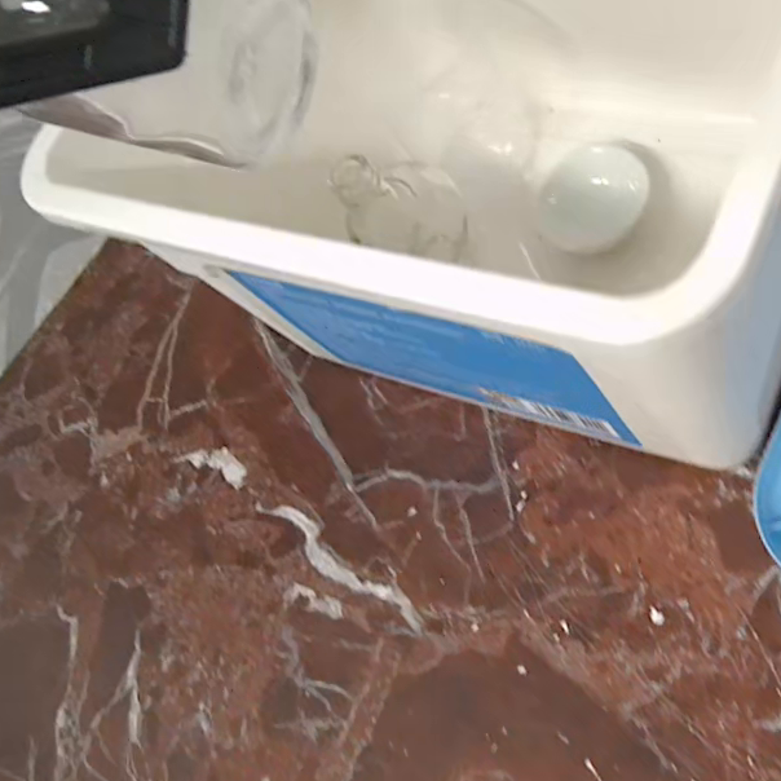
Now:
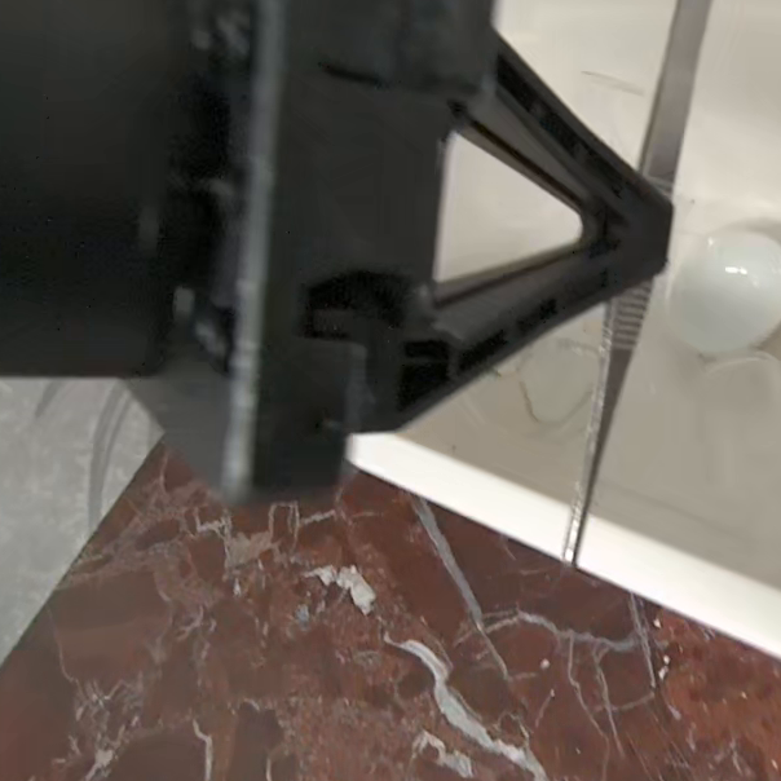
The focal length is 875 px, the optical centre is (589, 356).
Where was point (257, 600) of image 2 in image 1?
[126, 489]
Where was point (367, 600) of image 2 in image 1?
[239, 476]
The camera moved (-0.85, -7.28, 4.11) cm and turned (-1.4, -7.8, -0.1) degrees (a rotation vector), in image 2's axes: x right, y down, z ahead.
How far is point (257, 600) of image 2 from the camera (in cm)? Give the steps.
Same point in image 1: (126, 489)
Lens distortion: small, but non-square pixels can throw off triangulation
Depth by eye ≈ 50.4 cm
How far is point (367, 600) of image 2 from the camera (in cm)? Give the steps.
Same point in image 1: (239, 476)
Lens distortion: small, but non-square pixels can throw off triangulation
Depth by eye ≈ 47.1 cm
